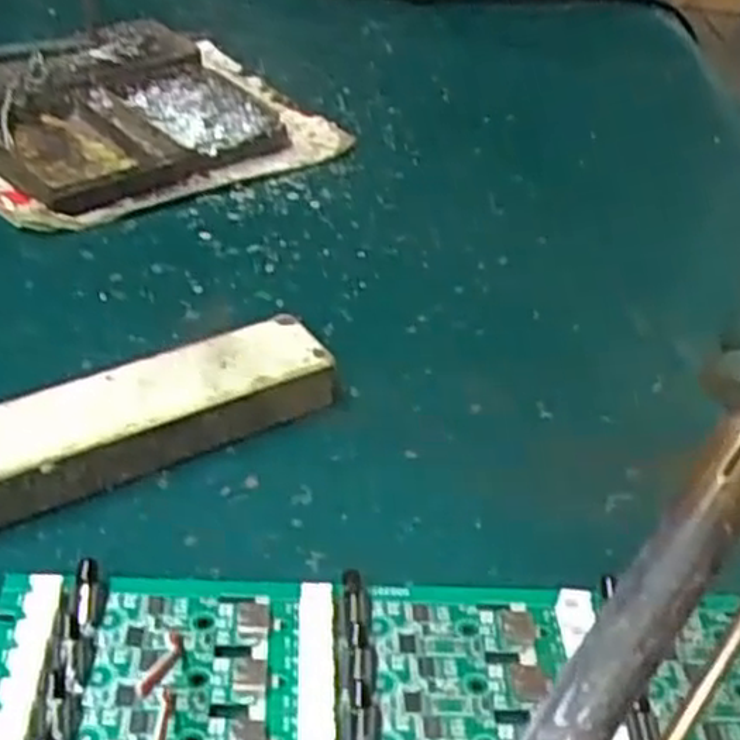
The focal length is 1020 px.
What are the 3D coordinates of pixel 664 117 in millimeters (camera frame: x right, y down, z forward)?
(141, -121, 499)

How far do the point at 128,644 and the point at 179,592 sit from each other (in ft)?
0.062

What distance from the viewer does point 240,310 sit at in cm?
34.9

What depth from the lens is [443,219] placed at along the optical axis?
0.405m

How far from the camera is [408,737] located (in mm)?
219

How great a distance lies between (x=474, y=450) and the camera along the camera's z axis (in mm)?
306

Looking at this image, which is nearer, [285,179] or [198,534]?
[198,534]

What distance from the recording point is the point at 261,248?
0.377 meters

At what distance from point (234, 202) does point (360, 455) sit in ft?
0.483

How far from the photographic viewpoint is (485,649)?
24.2 centimetres

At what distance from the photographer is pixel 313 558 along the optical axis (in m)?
0.264

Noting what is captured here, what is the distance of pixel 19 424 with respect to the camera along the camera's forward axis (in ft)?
0.869

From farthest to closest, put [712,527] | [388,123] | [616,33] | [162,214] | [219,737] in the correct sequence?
[616,33]
[388,123]
[162,214]
[219,737]
[712,527]

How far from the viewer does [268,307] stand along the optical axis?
352 mm

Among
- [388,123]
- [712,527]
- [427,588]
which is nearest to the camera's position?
[712,527]

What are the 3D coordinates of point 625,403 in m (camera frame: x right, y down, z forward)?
(0.080, 0.011, 0.324)

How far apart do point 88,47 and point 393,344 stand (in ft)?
0.659

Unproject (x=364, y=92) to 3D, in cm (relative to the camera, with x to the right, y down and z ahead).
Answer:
(-0.3, -13.2, 49.4)

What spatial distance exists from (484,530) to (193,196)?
0.193 m

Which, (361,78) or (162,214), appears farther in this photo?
(361,78)

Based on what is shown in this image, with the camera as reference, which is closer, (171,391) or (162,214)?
(171,391)

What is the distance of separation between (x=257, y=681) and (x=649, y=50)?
1.491 feet

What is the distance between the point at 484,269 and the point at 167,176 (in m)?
0.125
